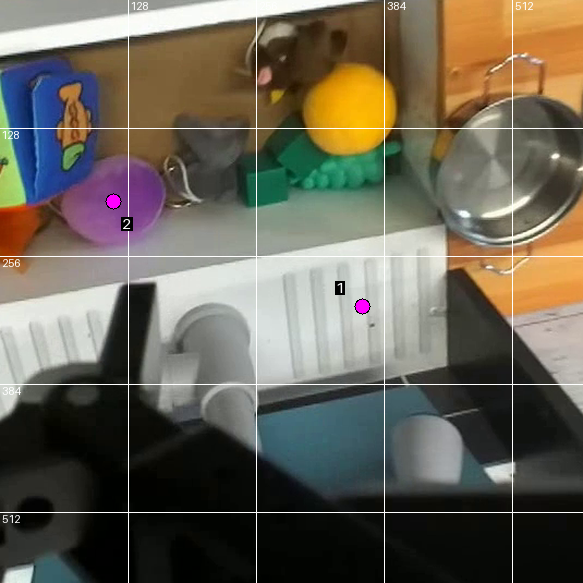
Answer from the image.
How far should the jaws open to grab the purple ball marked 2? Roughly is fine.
0.07 metres
